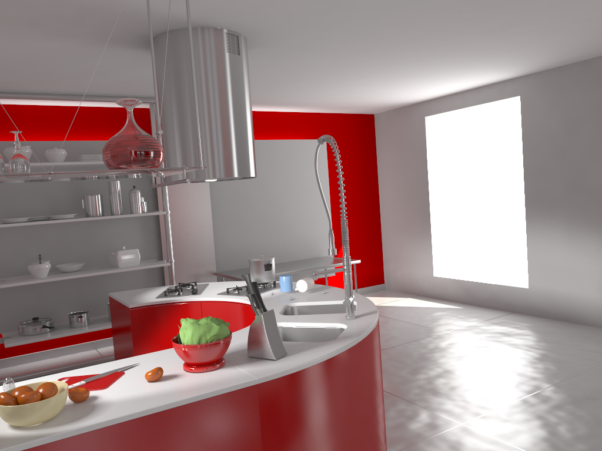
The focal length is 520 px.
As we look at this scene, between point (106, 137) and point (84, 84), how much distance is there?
45.7 inches

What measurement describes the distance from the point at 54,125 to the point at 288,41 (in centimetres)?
299

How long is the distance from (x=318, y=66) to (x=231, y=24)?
1.38 metres

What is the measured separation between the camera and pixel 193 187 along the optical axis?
228 inches

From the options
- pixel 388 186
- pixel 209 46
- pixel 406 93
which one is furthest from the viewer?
pixel 388 186

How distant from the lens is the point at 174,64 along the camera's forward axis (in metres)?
3.30

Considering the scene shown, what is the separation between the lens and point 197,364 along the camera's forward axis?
6.32 ft

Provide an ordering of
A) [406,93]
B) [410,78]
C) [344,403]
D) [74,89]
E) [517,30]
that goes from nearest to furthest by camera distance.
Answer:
[344,403] < [517,30] < [74,89] < [410,78] < [406,93]

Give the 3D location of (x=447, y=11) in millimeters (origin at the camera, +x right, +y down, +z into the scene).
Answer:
(930, -1358, 3304)

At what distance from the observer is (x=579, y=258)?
205 inches

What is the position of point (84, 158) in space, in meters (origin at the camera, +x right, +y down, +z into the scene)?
(-2.02, -0.63, 4.87)

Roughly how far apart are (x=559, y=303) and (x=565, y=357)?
1.25 meters

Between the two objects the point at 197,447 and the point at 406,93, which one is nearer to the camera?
the point at 197,447

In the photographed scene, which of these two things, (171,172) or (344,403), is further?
(344,403)

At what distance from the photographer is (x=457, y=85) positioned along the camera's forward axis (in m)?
5.84

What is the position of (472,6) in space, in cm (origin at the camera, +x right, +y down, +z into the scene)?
(107, -136, 324)

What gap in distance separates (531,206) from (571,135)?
33.0 inches

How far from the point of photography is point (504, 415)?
336cm

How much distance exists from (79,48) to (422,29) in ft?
7.73

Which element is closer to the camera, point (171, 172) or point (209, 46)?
point (171, 172)

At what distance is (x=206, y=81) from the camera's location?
10.8 ft

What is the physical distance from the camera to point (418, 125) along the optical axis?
690 cm

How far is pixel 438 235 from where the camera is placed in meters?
6.95
